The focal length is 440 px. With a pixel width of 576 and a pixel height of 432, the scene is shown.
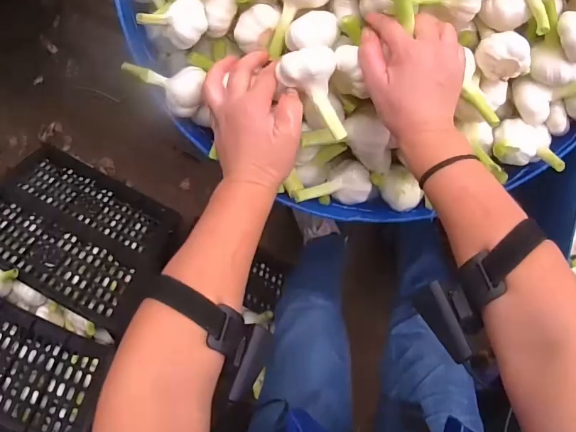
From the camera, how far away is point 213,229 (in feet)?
1.11

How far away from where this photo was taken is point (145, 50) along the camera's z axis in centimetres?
44.5

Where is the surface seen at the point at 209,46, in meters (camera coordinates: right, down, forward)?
(-0.082, -0.181, 0.432)

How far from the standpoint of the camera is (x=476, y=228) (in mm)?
294

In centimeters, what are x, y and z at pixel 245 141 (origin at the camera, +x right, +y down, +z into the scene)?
(-3.6, -6.4, 37.2)

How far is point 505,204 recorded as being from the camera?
0.965 feet

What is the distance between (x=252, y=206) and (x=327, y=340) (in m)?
0.38

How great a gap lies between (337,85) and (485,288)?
23.1 centimetres

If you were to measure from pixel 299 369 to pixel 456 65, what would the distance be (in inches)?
18.08

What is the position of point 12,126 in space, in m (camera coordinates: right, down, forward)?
(-0.771, -0.264, 1.030)

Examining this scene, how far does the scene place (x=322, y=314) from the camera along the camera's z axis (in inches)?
28.15

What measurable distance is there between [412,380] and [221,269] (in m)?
0.43

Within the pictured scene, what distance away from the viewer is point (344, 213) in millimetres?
501

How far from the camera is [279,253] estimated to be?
1.18m

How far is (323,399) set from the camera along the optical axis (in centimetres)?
57.1

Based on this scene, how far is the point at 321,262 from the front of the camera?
88.0 centimetres
